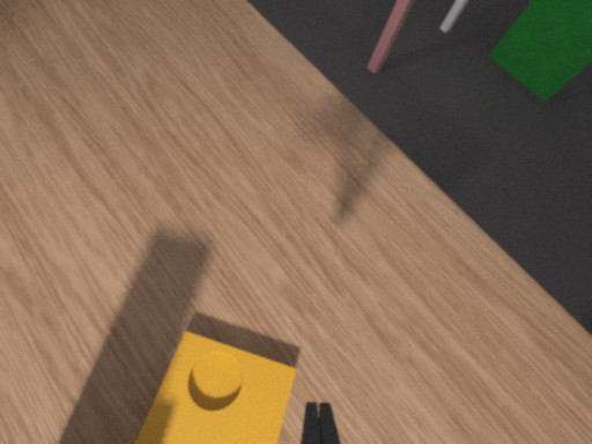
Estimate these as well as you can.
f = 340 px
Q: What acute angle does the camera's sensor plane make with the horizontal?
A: 30°
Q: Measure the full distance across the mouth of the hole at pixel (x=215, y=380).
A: 34 millimetres
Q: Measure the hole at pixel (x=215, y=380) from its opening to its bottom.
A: 6 millimetres
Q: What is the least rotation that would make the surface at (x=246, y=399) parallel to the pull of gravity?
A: 90°
